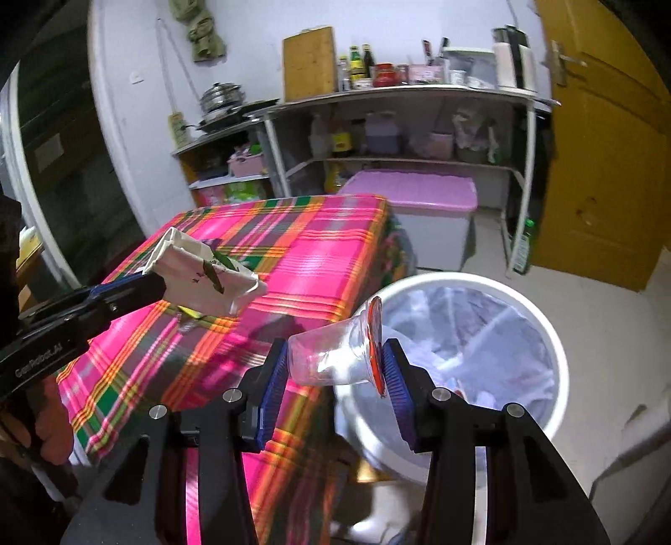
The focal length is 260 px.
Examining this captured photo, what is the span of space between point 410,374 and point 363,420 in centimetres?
12.7

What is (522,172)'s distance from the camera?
2.570ft

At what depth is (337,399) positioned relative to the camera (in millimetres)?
208

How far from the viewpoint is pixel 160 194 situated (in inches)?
47.44

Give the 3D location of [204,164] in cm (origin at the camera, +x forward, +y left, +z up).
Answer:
(130.7, 78.1, 71.3)

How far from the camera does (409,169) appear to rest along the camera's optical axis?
1.109 meters

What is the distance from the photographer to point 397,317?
305 mm

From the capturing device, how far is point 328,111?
3.450 ft

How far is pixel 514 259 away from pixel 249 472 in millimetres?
1067

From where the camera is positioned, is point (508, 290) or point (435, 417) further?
point (508, 290)

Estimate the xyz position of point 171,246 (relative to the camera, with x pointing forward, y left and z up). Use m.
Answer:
(0.126, 0.093, 0.020)

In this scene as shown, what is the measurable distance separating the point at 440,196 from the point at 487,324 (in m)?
0.669

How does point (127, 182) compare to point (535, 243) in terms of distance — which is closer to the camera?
point (535, 243)

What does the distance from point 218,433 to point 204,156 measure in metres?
1.648

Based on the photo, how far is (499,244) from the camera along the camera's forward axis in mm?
1069

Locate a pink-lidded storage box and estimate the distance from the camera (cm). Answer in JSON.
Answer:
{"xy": [415, 197], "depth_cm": 85.2}

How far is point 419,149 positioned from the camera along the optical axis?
99.6 centimetres
